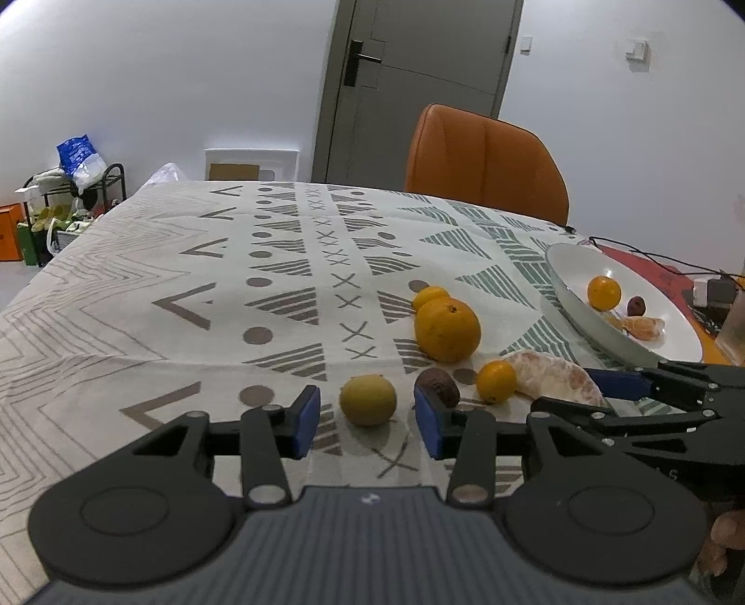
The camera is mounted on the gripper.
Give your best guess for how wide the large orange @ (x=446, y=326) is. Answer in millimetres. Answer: 42
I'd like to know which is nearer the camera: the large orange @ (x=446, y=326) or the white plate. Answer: large orange
